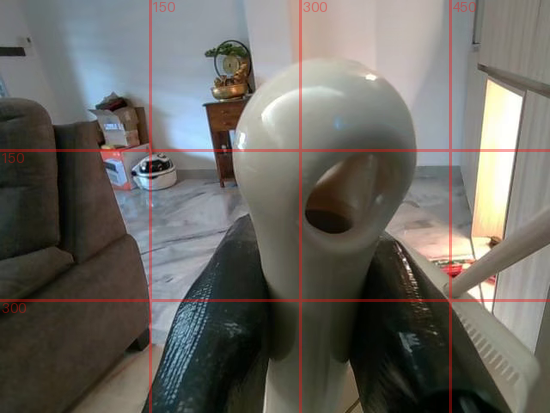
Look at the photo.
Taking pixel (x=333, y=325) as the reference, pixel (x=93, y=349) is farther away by 917 millimetres.
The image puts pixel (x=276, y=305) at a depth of 69 millimetres.
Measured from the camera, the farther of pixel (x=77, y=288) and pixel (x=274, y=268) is pixel (x=77, y=288).
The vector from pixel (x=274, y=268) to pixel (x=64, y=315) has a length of 1040 millimetres.
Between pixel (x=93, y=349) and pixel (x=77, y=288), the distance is 197 millimetres.
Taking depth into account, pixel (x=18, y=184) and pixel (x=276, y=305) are 1022 millimetres apart.
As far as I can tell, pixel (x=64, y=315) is 898 millimetres from the camera.
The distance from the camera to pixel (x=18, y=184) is 859 millimetres.
